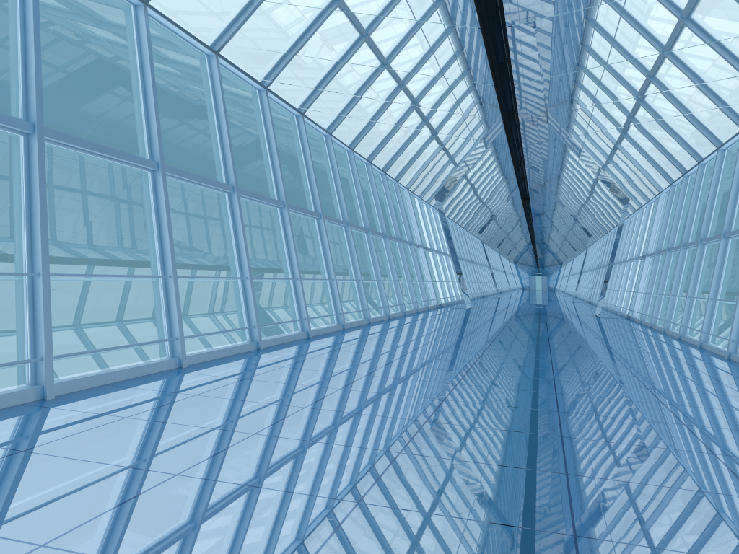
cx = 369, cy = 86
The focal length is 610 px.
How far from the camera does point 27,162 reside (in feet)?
18.3

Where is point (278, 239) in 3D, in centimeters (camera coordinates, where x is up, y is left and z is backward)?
(-786, 467, -3148)

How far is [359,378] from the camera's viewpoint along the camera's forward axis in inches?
259

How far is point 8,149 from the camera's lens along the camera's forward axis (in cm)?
4807

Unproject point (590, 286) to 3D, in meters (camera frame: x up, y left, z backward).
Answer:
(-13.03, -14.40, -39.76)

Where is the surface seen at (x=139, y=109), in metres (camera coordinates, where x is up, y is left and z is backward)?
(-1.67, 17.01, -45.22)

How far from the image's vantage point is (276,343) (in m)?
9.15

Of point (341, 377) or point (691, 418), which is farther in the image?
point (341, 377)

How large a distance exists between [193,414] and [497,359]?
540 centimetres

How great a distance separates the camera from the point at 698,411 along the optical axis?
5.71 m

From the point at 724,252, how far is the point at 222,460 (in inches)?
485

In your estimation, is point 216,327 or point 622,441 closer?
point 622,441

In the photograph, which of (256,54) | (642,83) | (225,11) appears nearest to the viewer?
(225,11)

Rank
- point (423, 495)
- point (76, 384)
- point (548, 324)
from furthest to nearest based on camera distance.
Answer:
point (548, 324)
point (76, 384)
point (423, 495)

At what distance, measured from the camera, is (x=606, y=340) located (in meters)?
12.9

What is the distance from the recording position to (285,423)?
4.49 meters

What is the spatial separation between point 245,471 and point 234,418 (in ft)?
4.19

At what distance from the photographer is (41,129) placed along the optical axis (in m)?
5.69

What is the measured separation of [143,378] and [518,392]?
3.73 m

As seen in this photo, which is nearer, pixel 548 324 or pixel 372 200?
pixel 548 324

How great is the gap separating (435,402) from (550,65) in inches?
160

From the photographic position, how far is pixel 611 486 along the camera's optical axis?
344 centimetres

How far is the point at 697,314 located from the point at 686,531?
24470mm
